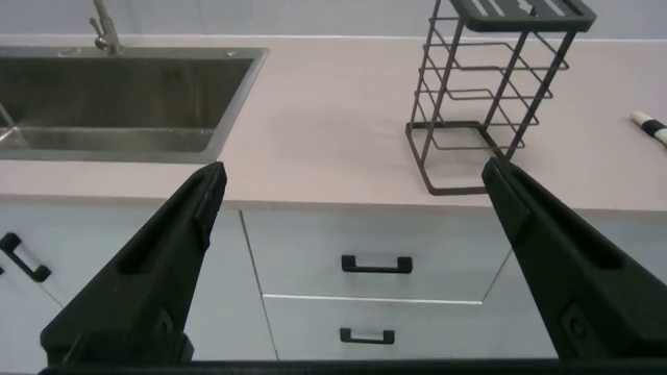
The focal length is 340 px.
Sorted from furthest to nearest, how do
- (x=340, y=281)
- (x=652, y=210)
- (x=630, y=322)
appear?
(x=340, y=281) → (x=652, y=210) → (x=630, y=322)

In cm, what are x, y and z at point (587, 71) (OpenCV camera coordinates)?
(48.9, -23.7, 63.3)

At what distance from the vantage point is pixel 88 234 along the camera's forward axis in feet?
1.463

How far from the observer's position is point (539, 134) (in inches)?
18.54

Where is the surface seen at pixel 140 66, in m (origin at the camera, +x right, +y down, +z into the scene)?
(-0.393, -0.271, 0.702)

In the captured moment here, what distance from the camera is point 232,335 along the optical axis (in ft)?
2.136

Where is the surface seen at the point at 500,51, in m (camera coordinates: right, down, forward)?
(0.363, -0.306, 0.710)

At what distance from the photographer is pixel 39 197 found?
0.388 meters

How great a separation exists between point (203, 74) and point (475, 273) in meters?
0.639

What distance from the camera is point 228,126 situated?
1.582 ft

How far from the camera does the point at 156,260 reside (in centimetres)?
8.2

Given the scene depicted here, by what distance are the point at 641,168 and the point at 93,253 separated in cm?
73.5

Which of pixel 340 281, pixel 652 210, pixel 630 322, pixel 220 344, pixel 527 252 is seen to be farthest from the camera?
pixel 220 344

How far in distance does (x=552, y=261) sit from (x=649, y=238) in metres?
0.484

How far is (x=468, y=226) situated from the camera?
0.424m

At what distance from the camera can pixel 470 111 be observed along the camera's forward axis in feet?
1.717

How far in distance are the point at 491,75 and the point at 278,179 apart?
464mm

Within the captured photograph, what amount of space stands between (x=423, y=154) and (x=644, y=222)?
271 millimetres

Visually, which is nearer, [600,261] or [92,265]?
[600,261]

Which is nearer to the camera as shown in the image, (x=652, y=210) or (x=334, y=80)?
(x=652, y=210)

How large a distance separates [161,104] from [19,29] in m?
0.405

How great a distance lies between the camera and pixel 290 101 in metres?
0.544

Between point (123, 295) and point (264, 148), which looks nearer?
point (123, 295)
